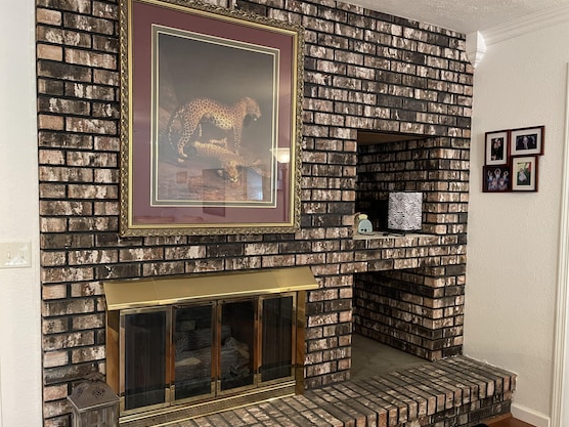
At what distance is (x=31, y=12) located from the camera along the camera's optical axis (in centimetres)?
214

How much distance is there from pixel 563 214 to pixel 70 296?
2.67m

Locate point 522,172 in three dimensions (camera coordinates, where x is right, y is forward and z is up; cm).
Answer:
(148, 304, 25)

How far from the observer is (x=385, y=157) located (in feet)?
12.3

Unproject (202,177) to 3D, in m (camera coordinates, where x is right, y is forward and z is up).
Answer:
(-0.40, 2.40, 0.17)

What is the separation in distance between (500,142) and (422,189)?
581 millimetres

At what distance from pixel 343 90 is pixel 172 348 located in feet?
5.53

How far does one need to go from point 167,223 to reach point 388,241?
1.43 meters

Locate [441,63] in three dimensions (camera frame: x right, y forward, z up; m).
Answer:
(1.02, 3.22, 0.97)

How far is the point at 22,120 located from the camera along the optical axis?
2.13 metres

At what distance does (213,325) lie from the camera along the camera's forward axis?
2.48m

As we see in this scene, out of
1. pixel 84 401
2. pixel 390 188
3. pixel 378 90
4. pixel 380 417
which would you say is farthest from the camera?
pixel 390 188

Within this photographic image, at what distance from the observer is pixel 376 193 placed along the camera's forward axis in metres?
3.83

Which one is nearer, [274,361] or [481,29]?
[274,361]

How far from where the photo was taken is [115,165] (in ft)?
7.33

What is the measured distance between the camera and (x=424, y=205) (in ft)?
11.1

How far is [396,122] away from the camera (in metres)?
3.05

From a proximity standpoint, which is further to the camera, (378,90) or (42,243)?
(378,90)

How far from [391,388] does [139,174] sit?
1.84 meters

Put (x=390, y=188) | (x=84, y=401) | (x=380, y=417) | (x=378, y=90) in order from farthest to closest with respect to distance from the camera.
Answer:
(x=390, y=188) → (x=378, y=90) → (x=380, y=417) → (x=84, y=401)

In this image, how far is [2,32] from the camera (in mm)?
2096

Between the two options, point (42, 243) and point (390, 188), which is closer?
point (42, 243)

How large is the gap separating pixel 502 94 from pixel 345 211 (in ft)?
4.36
